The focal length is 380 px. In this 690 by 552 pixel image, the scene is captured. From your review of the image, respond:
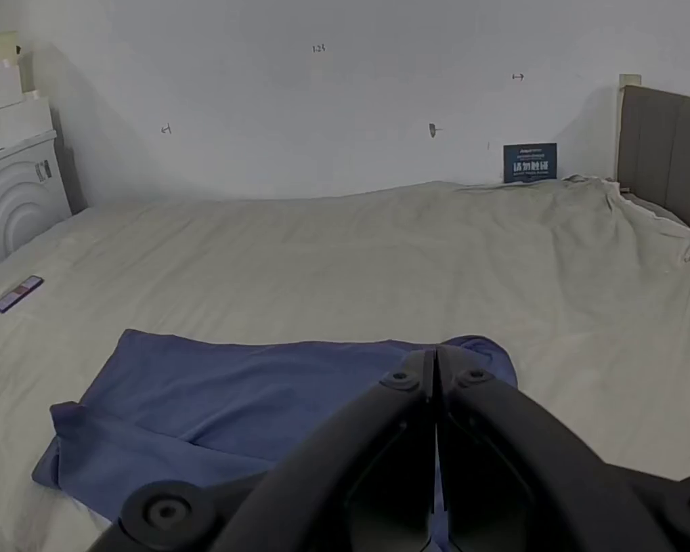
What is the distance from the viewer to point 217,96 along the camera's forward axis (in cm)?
120.3

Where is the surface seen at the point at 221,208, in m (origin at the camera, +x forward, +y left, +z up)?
(1.244, 0.414, 0.205)

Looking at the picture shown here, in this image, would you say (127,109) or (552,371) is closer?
(552,371)

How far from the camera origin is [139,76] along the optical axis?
123.0cm

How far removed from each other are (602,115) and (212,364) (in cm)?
123.9

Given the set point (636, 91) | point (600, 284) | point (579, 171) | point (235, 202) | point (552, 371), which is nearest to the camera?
point (552, 371)

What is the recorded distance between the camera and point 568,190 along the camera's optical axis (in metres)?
0.924

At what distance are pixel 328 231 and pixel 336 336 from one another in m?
0.403

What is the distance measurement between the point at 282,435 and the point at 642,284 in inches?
23.51

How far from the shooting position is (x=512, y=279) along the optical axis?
0.633 meters

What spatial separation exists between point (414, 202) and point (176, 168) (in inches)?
36.95

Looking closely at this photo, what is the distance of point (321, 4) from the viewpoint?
3.192 feet

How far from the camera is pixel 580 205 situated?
0.819 m

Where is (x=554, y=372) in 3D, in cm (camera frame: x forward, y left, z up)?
(44.8, -26.2, -13.9)

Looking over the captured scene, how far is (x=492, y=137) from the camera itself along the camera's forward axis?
1069 mm

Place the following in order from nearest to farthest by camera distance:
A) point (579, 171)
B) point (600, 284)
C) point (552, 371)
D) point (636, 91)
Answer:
point (552, 371) → point (600, 284) → point (636, 91) → point (579, 171)

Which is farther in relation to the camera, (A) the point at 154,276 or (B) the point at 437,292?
(A) the point at 154,276

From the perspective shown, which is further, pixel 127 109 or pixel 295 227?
pixel 127 109

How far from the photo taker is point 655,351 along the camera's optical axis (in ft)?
1.327

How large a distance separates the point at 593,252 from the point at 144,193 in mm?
1598

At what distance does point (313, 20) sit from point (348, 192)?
1.871 ft

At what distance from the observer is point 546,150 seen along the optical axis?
104.5 cm

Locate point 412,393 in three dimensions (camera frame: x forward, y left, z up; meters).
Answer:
(0.089, -0.015, -0.028)
